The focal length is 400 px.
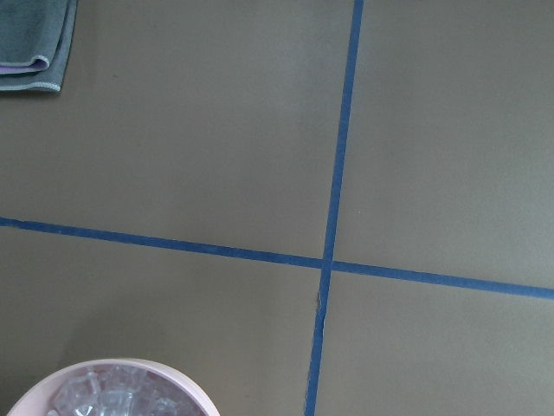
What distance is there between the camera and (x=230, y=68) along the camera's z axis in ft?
1.467

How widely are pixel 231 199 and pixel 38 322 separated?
0.792ft

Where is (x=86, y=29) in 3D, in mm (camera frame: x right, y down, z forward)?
(-223, -206, 465)

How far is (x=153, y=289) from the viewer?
16.48 inches

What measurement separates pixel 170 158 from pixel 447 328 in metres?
0.337

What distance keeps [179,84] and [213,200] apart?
138 millimetres

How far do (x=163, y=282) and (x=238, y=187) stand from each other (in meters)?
0.127

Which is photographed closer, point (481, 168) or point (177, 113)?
point (481, 168)

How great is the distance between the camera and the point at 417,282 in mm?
403

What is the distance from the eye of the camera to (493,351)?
0.390 metres

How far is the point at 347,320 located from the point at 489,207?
185 mm

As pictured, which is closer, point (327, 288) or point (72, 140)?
point (327, 288)

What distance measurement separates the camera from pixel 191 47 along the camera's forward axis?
0.454 meters

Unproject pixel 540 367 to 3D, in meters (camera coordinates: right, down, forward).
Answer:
(0.254, 0.155, 0.386)

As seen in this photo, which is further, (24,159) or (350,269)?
(24,159)

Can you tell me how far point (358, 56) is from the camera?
0.440 m

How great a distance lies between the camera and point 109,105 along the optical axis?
0.450 m

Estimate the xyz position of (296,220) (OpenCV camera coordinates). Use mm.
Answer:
(19, 15, 419)

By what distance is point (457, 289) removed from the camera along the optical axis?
1.314ft

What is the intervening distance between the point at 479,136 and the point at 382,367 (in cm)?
25.8

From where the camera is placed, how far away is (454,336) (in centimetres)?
39.4
